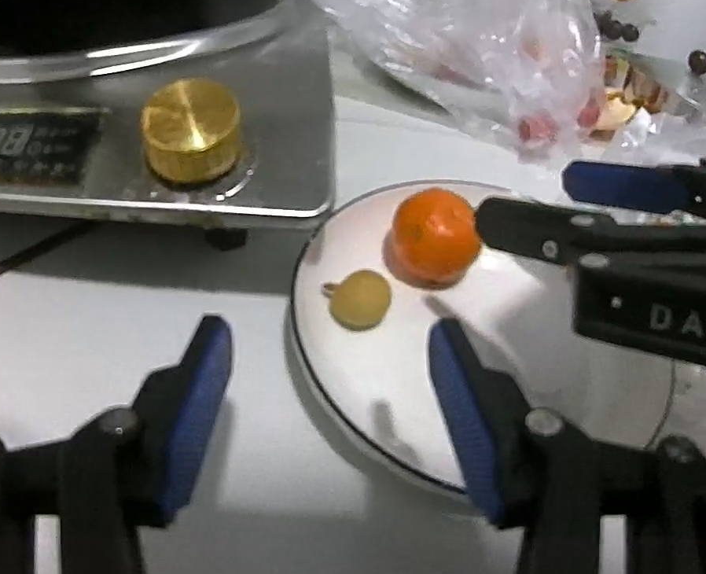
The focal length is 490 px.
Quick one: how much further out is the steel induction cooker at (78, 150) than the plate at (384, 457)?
That's about 2.8 centimetres.
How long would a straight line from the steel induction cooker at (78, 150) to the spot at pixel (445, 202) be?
Around 16.5 centimetres, point to point.
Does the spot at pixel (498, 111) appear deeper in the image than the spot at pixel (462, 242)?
yes
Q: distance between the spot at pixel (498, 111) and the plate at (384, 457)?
30.8 centimetres or so.
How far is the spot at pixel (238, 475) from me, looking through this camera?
About 16.6 centimetres from the camera.
